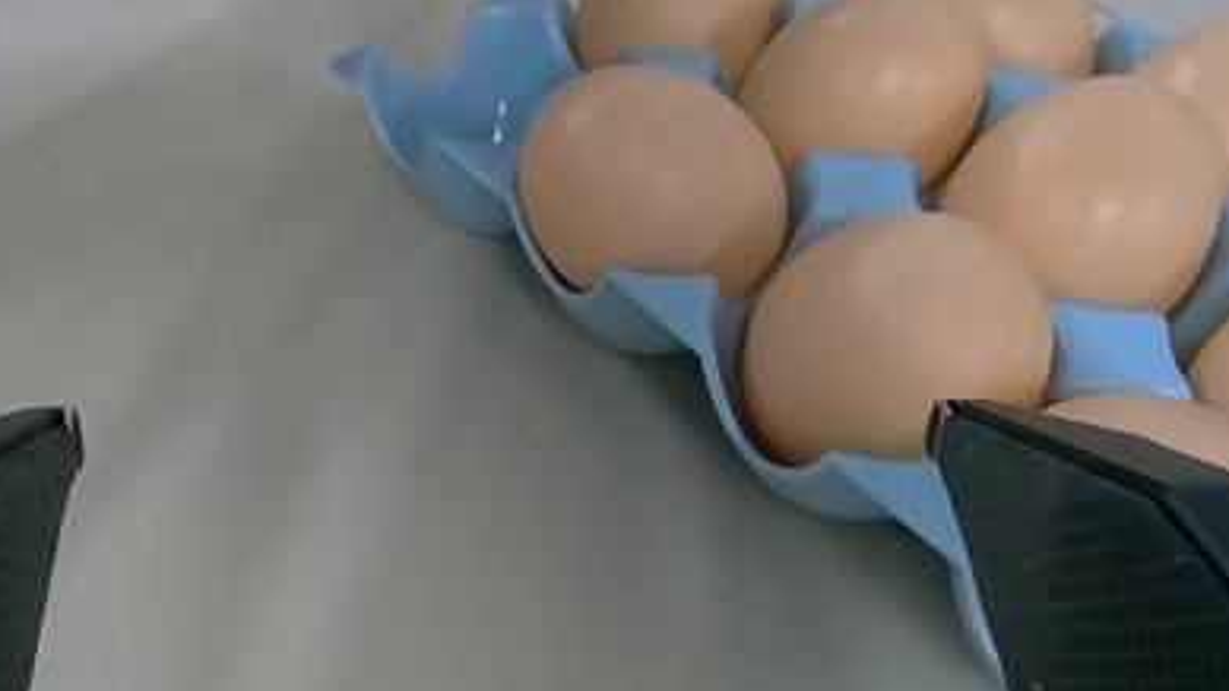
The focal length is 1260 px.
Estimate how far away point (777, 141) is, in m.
0.23
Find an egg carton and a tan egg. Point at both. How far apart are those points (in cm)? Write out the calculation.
Egg carton: at (1110, 350), depth ~ 18.4 cm
Tan egg: at (904, 315), depth ~ 17.9 cm
Gap across the image ~ 3.3 cm
Depth gap = 18.4 - 17.9 = 0.5 cm
Total distance = sqrt(gap across the image**2 + depth gap**2) = sqrt(3.3**2 + 0.5**2) = 3.3 cm
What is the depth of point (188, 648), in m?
0.18
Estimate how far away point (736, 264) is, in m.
0.21
